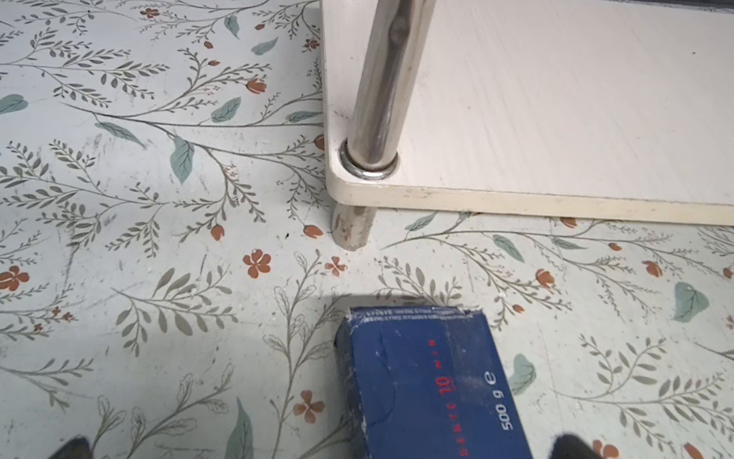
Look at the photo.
1. How far apart, point to point, are the barilla box at (438, 429) and the surface at (218, 124) in inches? Tell me briefly.
9.1 in or so.
2. In this picture, how far from the camera is the surface at (218, 124) in inches? Tell me briefly.
12.4 in from the camera.
3. In this picture, how far from the camera is the barilla box at (438, 429) in inches? Tell me briefly.
About 7.7 in from the camera.
4. Which has the larger depth value, the surface at (274, 311) or the surface at (403, 432)? Tell me briefly.
the surface at (274, 311)
5. Depth to the surface at (420, 393), please. Give it in inches. Tell me briefly.
Approximately 7.9 in.
6. What margin of depth does the surface at (516, 115) have over the surface at (432, 394) in inches? Tell me briefly.
Depth difference is 2.8 in.
7. How far is the surface at (403, 432) from the surface at (516, 115) in inches? Tell me briefly.
Around 6.9 in.
